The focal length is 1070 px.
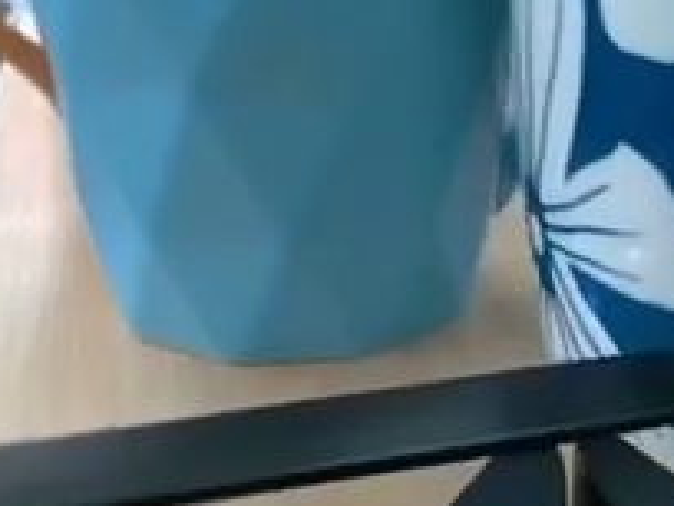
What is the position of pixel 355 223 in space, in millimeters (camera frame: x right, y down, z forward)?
(4, -5, 193)

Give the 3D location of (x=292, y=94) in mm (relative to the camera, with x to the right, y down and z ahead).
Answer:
(-7, -26, 181)

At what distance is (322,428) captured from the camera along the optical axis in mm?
126

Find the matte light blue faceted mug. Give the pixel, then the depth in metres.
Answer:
(282, 14), 0.173 metres

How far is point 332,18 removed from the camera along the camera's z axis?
171 millimetres

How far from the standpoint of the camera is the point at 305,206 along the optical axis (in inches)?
7.56

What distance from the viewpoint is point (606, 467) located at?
92 millimetres

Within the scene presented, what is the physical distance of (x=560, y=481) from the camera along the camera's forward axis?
90 millimetres

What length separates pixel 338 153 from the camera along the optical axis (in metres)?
0.186

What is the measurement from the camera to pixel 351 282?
0.650ft

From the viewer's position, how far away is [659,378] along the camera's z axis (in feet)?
0.406
